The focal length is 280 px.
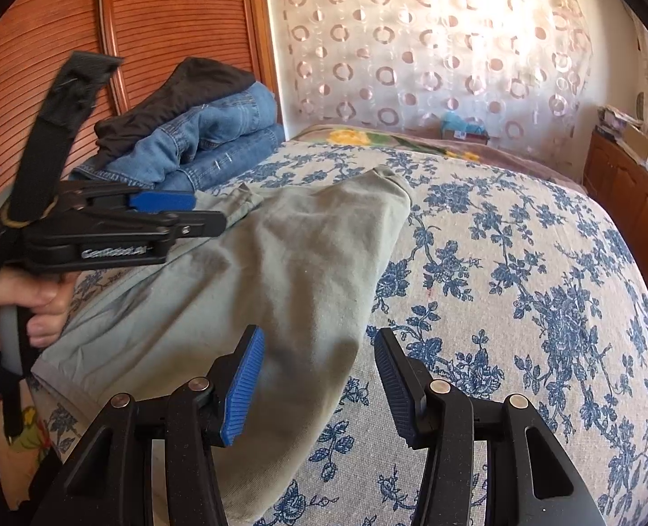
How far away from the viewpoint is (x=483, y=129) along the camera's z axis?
57.41 inches

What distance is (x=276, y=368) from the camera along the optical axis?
0.384 feet

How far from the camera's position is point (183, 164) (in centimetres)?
27.9

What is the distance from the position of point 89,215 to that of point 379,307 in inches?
6.68

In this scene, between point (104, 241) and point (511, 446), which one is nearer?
point (511, 446)

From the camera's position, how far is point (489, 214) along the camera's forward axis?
0.735 ft

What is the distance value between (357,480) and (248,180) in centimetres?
31.5

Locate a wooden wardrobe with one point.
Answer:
(169, 22)

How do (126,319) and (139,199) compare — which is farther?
(139,199)

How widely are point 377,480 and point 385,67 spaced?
206.6 cm

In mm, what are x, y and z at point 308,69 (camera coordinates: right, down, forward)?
(-111, -1474, 1733)

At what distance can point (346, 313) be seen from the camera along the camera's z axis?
0.13 m

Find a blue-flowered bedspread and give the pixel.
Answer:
(528,278)

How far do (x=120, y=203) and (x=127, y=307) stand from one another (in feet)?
0.26

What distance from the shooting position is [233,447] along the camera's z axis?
93 mm

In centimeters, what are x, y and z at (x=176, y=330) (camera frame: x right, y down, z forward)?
(-8.2, 3.8, 13.7)

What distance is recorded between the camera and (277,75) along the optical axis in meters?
1.85

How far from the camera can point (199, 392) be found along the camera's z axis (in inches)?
2.76

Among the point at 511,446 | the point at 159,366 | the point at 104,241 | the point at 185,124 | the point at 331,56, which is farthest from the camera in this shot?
the point at 331,56
